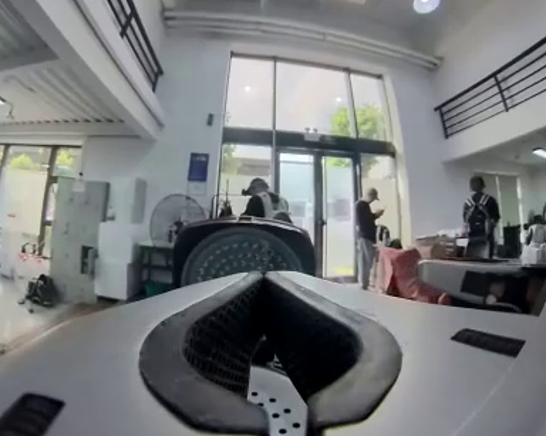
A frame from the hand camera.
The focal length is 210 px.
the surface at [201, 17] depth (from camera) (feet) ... 8.7
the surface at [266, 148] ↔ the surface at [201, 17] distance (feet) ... 9.0
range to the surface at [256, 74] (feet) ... 11.5
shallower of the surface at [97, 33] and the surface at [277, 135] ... surface at [97, 33]
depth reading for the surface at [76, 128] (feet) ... 8.5
